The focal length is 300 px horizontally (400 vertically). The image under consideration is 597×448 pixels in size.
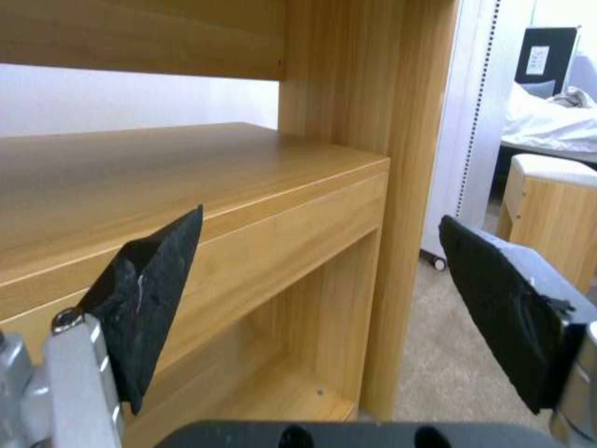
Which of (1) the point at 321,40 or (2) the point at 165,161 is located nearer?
(2) the point at 165,161

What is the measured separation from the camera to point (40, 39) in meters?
0.372

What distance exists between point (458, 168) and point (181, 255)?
1315 millimetres

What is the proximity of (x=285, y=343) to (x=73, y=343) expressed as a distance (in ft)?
2.272

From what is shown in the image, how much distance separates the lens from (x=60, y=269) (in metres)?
0.174

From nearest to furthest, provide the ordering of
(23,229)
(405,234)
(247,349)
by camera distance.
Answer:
(23,229) → (405,234) → (247,349)

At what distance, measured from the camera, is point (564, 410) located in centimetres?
7.3

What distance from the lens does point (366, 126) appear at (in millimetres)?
579

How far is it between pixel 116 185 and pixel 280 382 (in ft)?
1.583

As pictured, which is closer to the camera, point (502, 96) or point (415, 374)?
point (415, 374)

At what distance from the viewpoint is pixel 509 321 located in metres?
0.086

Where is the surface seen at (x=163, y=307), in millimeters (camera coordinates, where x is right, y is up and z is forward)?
(-43, -20, 94)

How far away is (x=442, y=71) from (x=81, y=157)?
0.531 metres

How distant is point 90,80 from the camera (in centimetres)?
67.0

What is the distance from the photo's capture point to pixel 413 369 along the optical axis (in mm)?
845

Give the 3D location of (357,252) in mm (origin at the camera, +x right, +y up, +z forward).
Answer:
(109, -40, 558)

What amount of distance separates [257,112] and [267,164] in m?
0.681

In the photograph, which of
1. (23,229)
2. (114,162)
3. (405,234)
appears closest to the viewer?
(23,229)

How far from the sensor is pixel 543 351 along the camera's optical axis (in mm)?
76

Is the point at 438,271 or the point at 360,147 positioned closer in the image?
the point at 360,147

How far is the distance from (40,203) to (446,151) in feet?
4.265

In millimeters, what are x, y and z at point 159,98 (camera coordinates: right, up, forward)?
(-371, 251, 792)

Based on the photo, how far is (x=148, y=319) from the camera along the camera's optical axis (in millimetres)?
87
